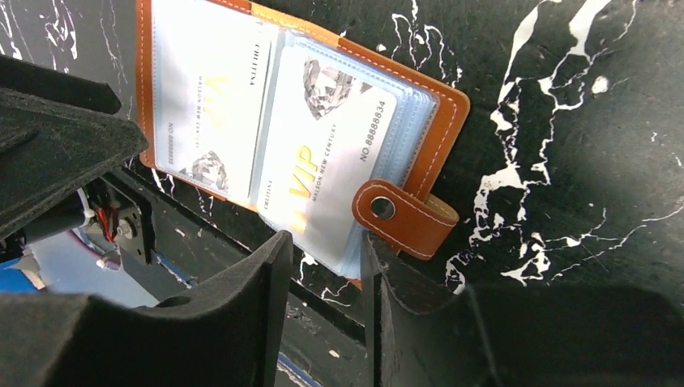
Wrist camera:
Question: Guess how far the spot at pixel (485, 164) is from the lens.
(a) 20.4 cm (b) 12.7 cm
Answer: b

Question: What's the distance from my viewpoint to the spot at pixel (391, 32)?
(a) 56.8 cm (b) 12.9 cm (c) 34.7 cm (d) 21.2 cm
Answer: b

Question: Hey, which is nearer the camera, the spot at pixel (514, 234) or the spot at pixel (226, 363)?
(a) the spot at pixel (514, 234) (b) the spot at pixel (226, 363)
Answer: b

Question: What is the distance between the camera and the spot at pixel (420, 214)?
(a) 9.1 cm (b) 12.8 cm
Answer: b

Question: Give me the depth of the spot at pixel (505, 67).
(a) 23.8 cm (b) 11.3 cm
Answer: b

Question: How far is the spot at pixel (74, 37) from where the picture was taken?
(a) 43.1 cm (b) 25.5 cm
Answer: b

